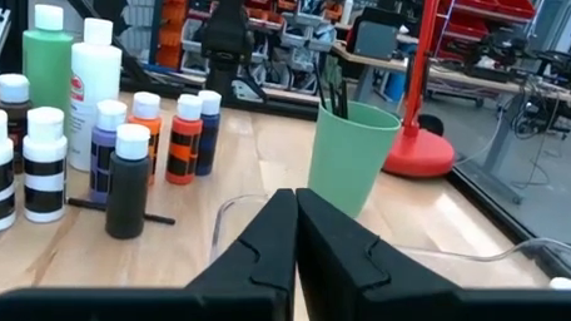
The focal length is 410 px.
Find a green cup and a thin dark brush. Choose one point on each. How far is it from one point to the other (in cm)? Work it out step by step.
Green cup: at (353, 158), depth ≈ 40.8 cm
Thin dark brush: at (159, 218), depth ≈ 39.4 cm
Offset in the image plane ≈ 20.0 cm
Depth offset = 40.8 − 39.4 = 1.4 cm
Straight-line distance = √(offset in the image plane² + depth offset²) = √(20.0² + 1.4²) = 20.0 cm
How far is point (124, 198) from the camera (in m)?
0.343
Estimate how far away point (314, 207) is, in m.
0.092
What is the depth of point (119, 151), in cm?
33.4
